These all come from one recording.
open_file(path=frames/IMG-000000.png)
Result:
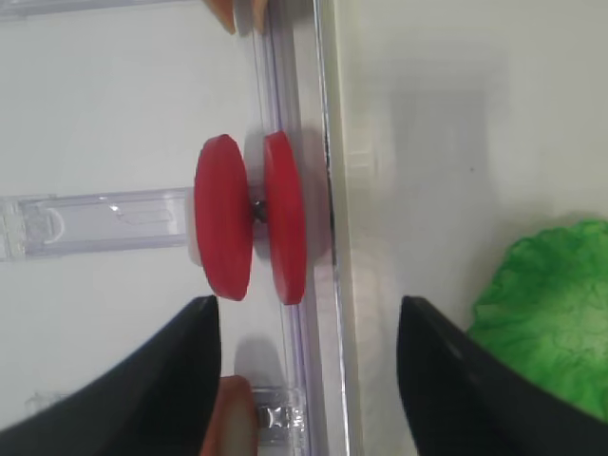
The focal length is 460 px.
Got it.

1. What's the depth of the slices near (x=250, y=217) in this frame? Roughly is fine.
Relative to the camera, the slices near (x=250, y=217) sits at a depth of 257 mm.
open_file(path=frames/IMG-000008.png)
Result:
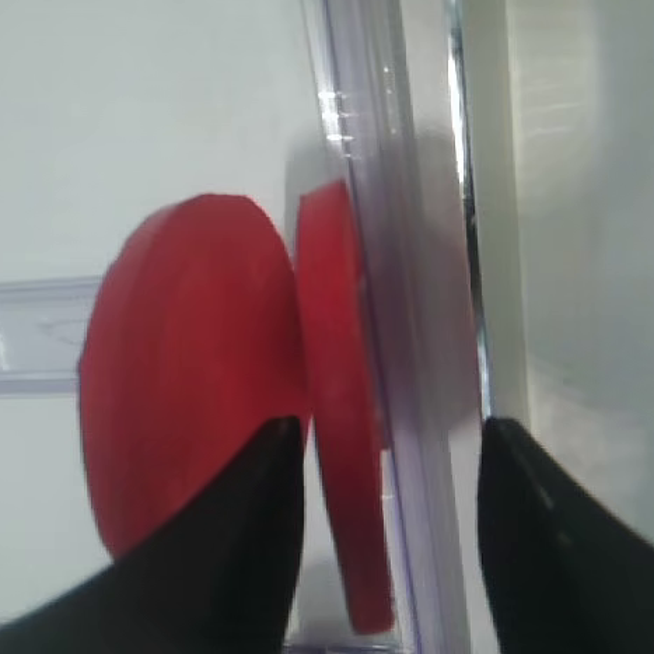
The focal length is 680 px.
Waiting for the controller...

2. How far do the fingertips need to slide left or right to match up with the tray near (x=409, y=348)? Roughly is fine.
Compared with the fingertips, the tray near (x=409, y=348) sits off to the side by 6 mm to the right.
